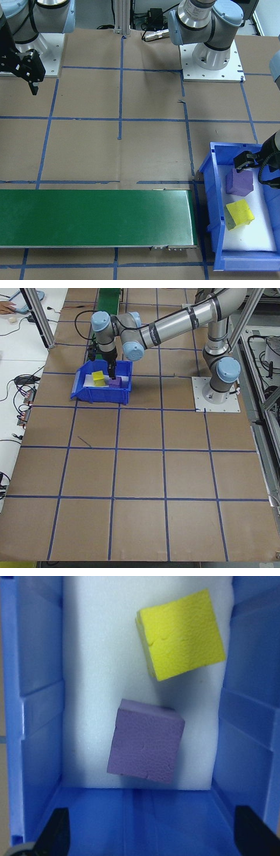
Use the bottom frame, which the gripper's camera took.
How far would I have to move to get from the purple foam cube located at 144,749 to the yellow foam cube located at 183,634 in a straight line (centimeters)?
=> 10.2 cm
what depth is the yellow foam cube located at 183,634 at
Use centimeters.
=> 22.0 cm
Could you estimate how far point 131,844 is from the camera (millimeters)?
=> 231 mm
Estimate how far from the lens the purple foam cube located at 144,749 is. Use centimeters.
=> 23.8 cm
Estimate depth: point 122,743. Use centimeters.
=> 23.6 cm
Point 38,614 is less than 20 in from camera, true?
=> yes
